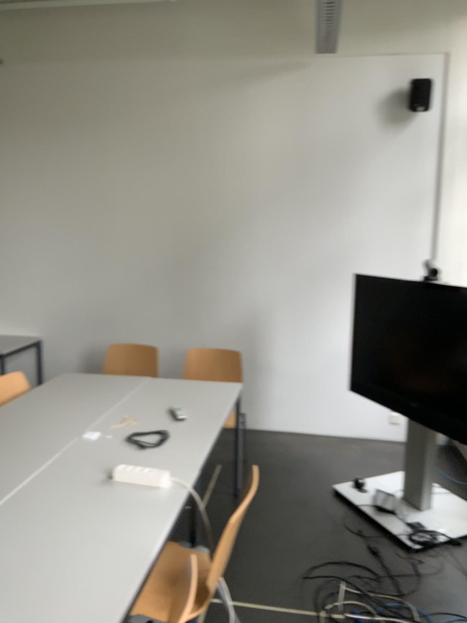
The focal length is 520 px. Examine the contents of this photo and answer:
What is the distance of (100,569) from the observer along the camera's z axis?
1438mm

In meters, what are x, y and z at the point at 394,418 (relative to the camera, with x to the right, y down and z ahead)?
(1.32, 0.93, 4.28)

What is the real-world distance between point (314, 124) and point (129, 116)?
1518 mm

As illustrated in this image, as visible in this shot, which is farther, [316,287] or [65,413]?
[316,287]

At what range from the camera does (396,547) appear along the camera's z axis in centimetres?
279

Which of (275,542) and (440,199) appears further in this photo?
(440,199)

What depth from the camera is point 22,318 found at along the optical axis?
15.4ft

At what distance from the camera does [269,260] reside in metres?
4.30

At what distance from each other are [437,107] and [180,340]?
8.97 feet

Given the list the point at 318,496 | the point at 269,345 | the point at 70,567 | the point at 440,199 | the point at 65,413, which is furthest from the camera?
the point at 269,345

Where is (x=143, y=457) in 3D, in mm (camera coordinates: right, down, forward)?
(-365, 626, 2148)

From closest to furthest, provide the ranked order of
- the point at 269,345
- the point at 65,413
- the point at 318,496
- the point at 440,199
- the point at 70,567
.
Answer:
the point at 70,567, the point at 65,413, the point at 318,496, the point at 440,199, the point at 269,345

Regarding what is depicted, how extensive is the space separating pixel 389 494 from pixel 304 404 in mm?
1192

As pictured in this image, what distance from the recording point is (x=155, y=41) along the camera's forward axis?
166 inches

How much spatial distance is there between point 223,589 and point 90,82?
391 cm

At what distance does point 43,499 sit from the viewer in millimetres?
1810

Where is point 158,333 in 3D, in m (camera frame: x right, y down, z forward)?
(-0.64, 0.25, 4.52)

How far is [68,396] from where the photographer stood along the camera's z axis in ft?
9.61

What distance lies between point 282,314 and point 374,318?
3.16 feet

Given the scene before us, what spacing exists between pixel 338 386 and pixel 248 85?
8.33ft

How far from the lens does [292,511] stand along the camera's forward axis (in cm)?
314

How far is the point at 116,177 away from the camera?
4.42m

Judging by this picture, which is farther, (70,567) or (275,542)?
(275,542)
